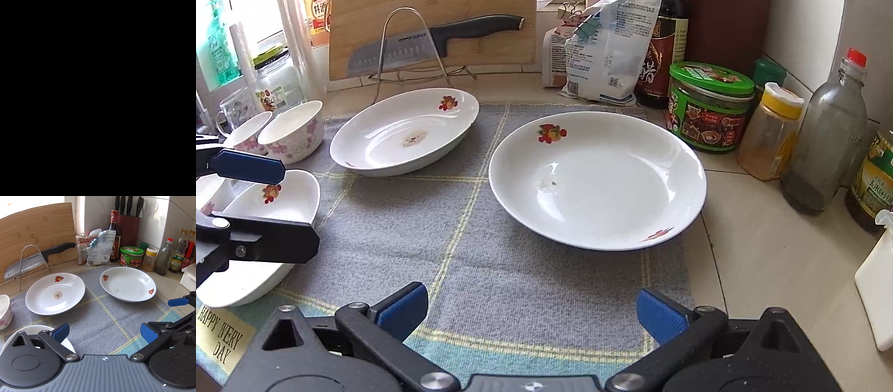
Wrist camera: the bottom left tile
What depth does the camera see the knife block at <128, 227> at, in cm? 43.9 cm.
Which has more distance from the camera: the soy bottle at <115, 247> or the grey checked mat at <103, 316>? The soy bottle.
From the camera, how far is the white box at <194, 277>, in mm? 321 mm.
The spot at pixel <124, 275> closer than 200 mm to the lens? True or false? False.
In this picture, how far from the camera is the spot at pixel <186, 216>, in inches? 13.5 in.
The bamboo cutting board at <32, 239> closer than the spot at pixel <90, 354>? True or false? False.
